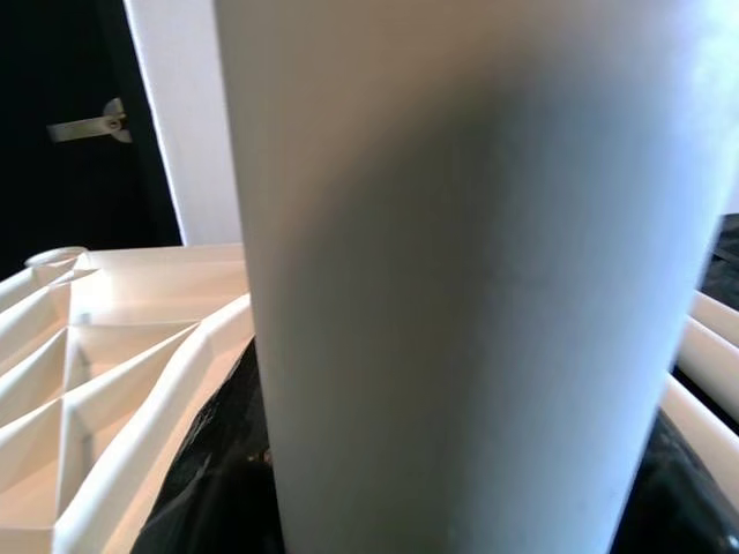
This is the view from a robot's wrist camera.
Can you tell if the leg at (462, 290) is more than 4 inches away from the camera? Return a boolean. false
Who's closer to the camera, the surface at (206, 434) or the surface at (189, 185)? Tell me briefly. The surface at (206, 434), by the look of it.
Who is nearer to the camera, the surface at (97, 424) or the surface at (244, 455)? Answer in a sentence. The surface at (244, 455) is in front.
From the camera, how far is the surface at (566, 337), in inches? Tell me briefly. 2 inches.
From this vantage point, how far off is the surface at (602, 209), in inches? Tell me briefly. Looks like 2 inches.
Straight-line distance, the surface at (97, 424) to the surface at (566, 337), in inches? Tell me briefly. Around 9 inches, point to point.
